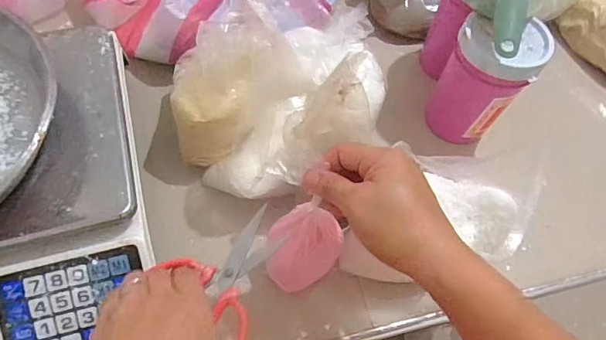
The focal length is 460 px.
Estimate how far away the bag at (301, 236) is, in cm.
41.3
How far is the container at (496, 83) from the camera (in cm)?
50.9
